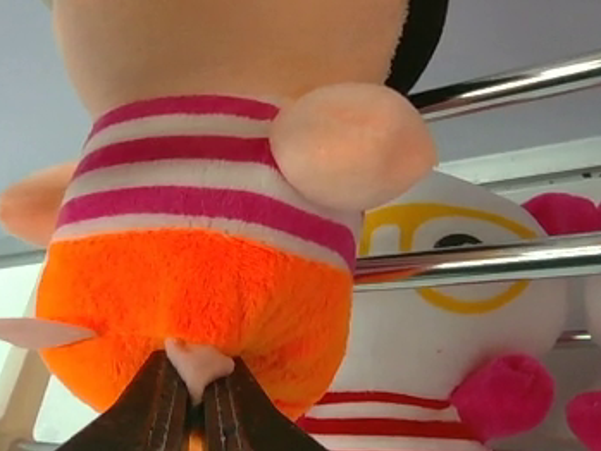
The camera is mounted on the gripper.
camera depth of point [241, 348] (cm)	13.2
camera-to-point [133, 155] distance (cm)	15.0
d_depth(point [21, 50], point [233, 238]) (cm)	28.3
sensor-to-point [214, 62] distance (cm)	15.6
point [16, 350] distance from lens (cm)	22.3
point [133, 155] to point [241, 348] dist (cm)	5.1
